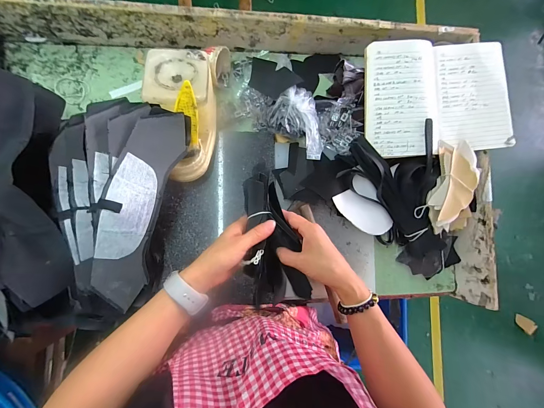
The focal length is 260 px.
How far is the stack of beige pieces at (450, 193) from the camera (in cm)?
49.6
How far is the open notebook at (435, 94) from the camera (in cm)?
48.9
